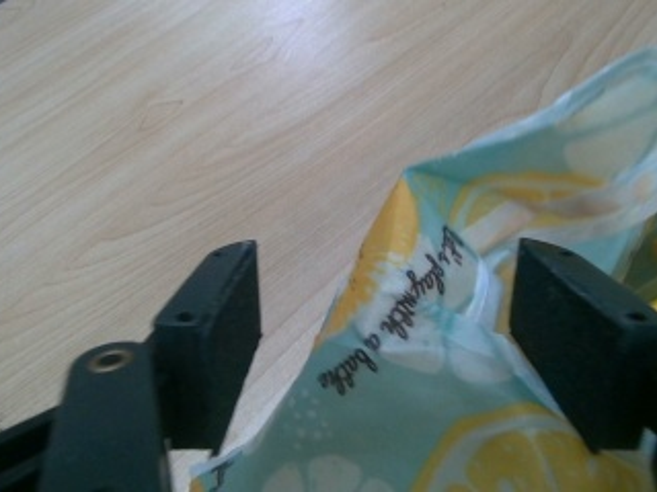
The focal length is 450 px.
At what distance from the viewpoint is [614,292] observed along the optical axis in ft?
0.240

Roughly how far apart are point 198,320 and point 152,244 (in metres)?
0.180

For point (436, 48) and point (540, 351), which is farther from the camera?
point (436, 48)

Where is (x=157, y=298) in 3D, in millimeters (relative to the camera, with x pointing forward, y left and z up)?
(219, 84, -26)

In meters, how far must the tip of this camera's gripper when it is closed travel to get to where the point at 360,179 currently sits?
0.133

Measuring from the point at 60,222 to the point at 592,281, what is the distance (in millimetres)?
256

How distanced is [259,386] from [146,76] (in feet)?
0.701

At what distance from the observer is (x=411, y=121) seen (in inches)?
9.95

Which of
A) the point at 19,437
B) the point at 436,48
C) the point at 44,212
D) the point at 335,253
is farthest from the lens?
the point at 436,48

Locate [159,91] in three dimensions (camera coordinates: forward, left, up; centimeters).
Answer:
(28.2, 10.7, 9.8)

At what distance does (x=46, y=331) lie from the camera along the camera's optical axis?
21.7cm

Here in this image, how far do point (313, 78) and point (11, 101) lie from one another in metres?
0.196

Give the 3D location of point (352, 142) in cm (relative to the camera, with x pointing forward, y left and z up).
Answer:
(25.0, -1.3, 5.8)

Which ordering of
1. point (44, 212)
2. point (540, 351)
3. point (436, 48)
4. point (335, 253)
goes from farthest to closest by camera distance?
point (436, 48) → point (44, 212) → point (335, 253) → point (540, 351)

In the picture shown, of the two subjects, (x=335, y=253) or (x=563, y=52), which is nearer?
(x=335, y=253)

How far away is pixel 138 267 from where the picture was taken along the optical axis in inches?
8.96

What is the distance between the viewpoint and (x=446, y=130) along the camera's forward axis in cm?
24.8

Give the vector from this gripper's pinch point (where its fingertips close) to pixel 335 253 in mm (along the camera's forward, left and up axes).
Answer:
(107, 9, 4)

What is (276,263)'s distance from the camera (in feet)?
0.727

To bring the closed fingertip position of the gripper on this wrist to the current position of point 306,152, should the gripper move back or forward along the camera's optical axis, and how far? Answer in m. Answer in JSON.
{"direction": "forward", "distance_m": 0.137}

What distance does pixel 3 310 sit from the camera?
224mm

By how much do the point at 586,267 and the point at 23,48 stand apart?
37.7cm

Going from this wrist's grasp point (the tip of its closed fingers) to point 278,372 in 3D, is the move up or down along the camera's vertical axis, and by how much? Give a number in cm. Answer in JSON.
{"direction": "down", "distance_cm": 4.8}

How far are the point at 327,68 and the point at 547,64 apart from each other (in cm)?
13.3

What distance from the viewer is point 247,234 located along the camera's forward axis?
0.230 metres

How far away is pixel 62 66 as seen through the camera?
302 millimetres

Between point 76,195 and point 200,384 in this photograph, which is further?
point 76,195
